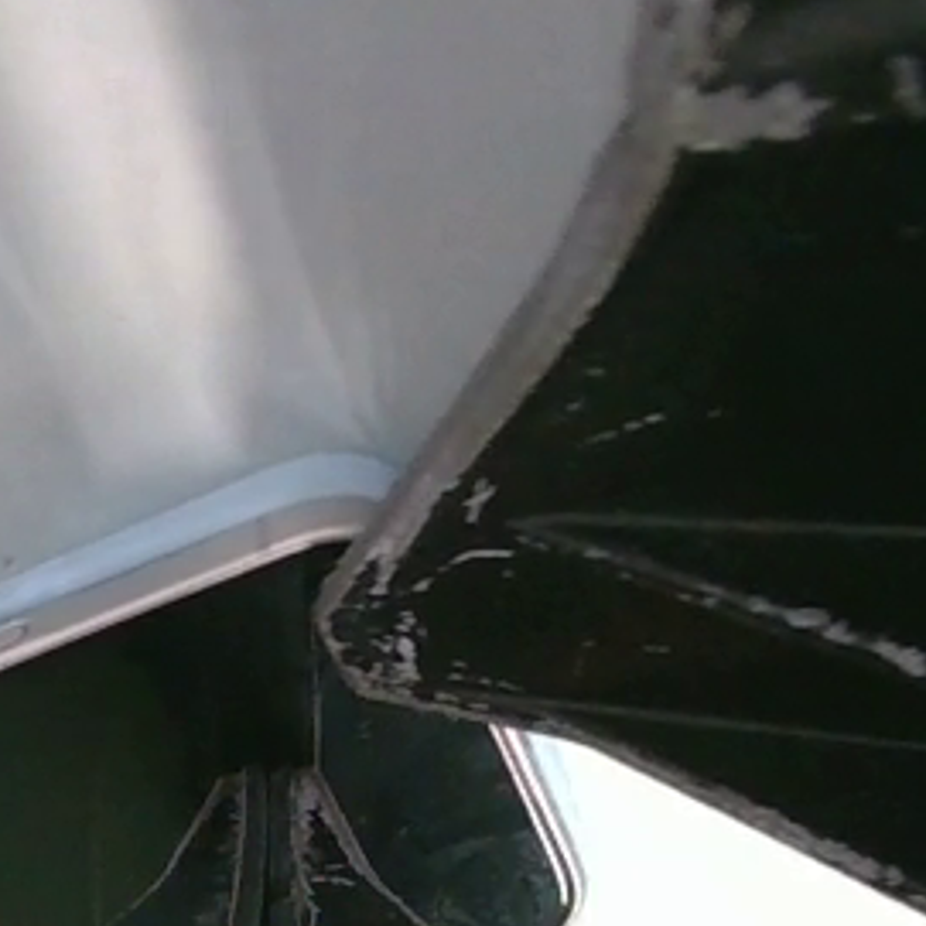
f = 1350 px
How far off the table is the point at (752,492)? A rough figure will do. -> Its height is 0.05m.
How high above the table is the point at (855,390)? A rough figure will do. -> It's 0.06m up.
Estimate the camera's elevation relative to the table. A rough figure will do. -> The camera is at 0.13m.
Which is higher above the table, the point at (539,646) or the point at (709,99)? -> It's the point at (709,99).
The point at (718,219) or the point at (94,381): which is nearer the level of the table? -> It's the point at (94,381).
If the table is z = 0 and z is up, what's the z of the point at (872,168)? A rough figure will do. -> Its height is 0.07m.
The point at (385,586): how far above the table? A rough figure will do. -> It's 0.03m up.
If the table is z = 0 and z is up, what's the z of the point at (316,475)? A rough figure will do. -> Its height is 0.00m.
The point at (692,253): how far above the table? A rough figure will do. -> It's 0.06m up.
